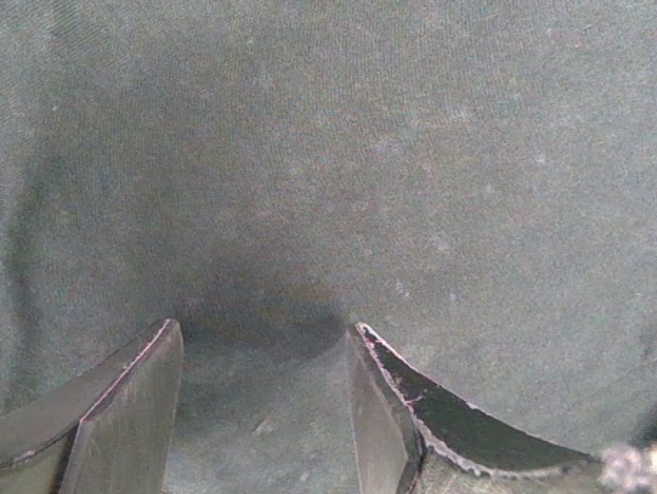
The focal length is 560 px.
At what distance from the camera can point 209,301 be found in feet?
0.515

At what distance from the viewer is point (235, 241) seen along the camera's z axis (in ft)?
0.497

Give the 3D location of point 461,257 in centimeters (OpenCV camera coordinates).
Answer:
(3.9, 0.3, 16.8)

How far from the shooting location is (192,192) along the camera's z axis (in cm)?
14.4

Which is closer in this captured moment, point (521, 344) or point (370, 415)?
point (370, 415)

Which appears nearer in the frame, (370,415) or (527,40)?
(370,415)

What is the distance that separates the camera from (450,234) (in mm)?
164

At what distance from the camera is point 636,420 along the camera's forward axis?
21.0 cm

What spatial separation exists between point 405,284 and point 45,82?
0.362 feet

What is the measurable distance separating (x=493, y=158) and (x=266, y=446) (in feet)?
0.373

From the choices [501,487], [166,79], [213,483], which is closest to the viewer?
[501,487]

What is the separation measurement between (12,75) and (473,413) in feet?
0.399

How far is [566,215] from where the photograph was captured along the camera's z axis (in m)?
0.169

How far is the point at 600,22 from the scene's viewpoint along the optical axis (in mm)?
147

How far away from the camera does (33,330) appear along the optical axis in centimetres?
15.0

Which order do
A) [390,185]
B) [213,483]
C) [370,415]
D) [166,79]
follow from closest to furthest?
[370,415], [166,79], [390,185], [213,483]

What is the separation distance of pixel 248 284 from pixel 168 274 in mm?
22

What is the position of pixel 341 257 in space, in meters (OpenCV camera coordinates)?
(0.003, 0.003, 0.160)

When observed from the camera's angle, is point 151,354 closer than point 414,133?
Yes

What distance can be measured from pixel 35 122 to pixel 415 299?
115mm

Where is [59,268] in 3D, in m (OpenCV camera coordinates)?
(-0.072, 0.006, 0.144)

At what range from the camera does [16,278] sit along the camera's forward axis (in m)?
0.143

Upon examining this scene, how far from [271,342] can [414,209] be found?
2.26 inches
